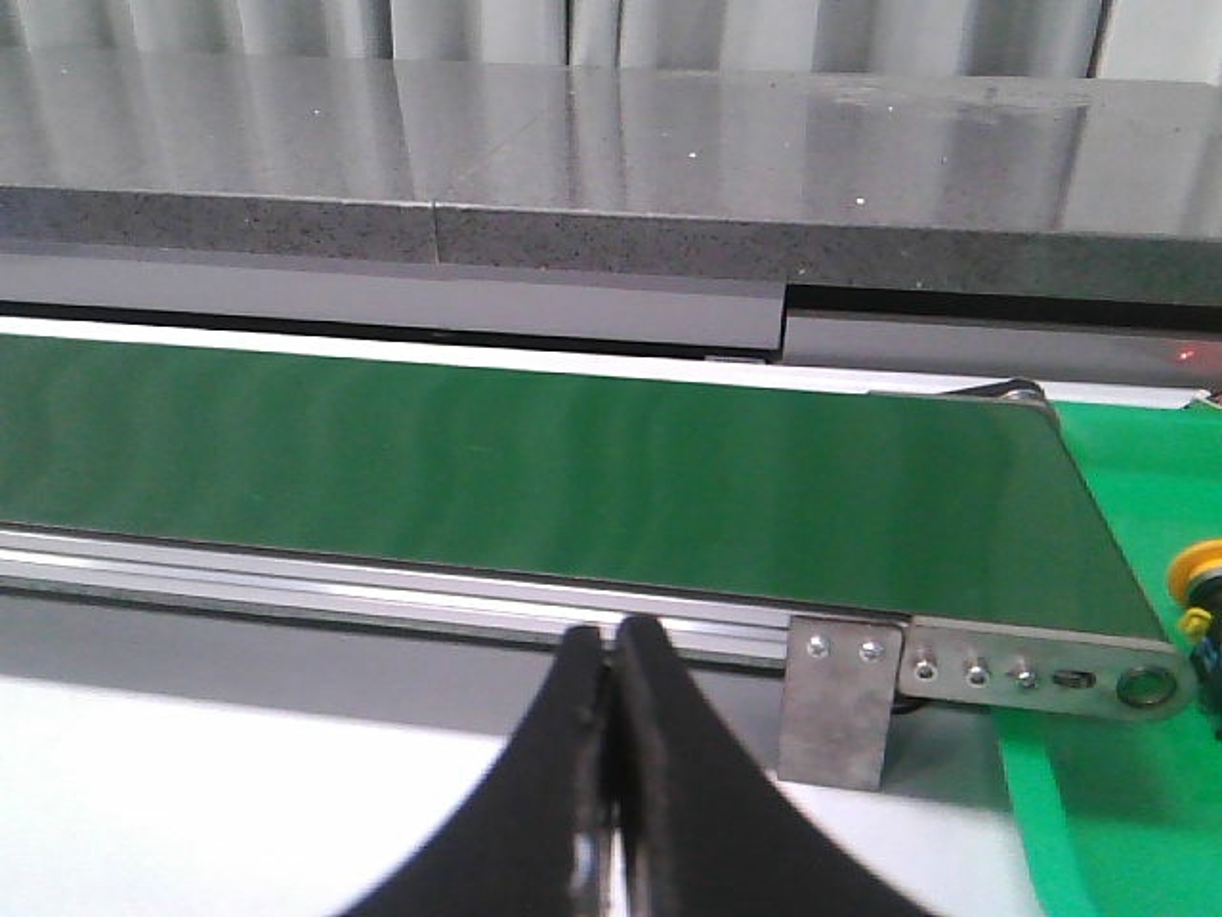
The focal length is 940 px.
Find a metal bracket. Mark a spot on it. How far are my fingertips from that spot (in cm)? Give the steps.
Where the fingertips would meet: at (629, 694), depth ≈ 11.7 cm
Metal bracket: at (842, 663), depth ≈ 29.1 cm
Ahead = object depth − fingertip depth = 29.1 − 11.7 = 17.4 cm
Right of the fingertips ≈ 7.0 cm
Down from the fingertips ≈ 3.8 cm
Distance = √(ahead² + right² + down²) = √(17.4² + 7.0² + 3.8²) = 19.1 cm
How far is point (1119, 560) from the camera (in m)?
0.310
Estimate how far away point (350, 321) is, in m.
0.641
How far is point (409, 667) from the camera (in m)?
0.365
